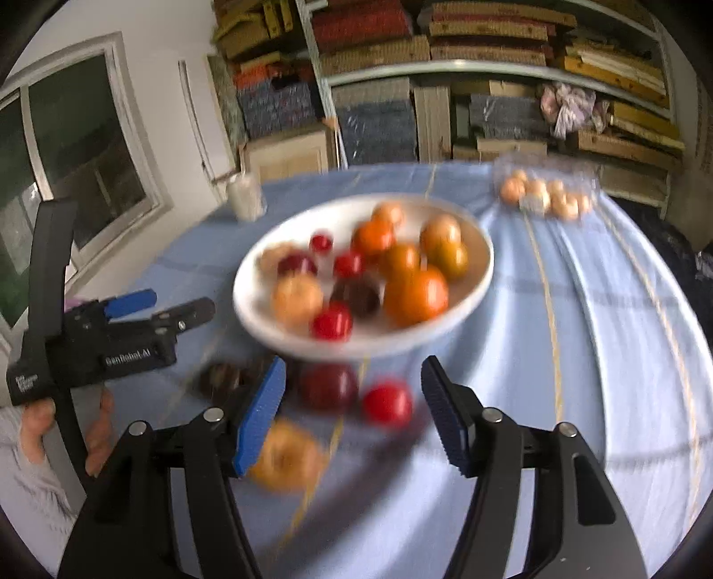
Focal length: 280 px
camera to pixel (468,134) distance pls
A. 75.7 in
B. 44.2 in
B. 44.2 in
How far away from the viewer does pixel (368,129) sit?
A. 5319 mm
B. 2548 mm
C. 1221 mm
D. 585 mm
C. 1221 mm
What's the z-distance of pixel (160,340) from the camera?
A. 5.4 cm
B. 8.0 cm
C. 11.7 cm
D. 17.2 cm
C. 11.7 cm
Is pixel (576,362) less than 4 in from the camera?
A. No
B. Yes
A. No
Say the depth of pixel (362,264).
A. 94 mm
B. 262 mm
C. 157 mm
B. 262 mm
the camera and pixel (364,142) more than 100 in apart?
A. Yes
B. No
B. No
